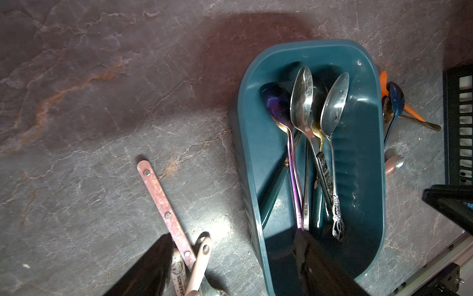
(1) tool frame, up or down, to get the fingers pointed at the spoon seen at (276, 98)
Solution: up
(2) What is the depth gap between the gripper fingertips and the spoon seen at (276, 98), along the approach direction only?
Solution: 5.4 in
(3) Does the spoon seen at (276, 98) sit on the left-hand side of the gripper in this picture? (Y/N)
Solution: N
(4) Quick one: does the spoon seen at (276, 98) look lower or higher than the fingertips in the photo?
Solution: higher
